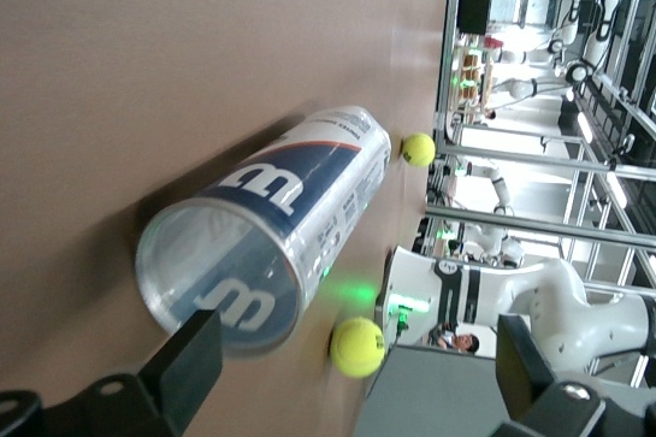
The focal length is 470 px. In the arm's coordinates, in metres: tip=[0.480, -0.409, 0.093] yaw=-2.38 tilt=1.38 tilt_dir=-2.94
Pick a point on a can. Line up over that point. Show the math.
Can: at (247, 248)
Going straight down, the gripper lands at: (105, 292)
Offset right in the image ≈ 0.041 m
Offset up in the image ≈ -0.010 m, ignoring height (the point only appears above the landing spot because of the viewpoint)
Image right, in the arm's axes = (cos(yaw), sin(yaw)) = (cos(-2.38), sin(-2.38)) = (-0.724, -0.690)
Image up, in the arm's axes = (-sin(yaw), cos(yaw)) = (0.690, -0.724)
Move = offset right · image right + offset up · image up = 0.041 · (-0.724, -0.690) + (-0.010) · (0.690, -0.724) = (-0.037, -0.021) m
Goal = tip + move = (0.480, -0.409) + (-0.037, -0.021) = (0.443, -0.430) m
Distance to move = √((-0.037)² + (-0.021)²) = 0.043 m
Lined up to begin with (within 0.02 m)? 0.043 ≥ 0.02, so no
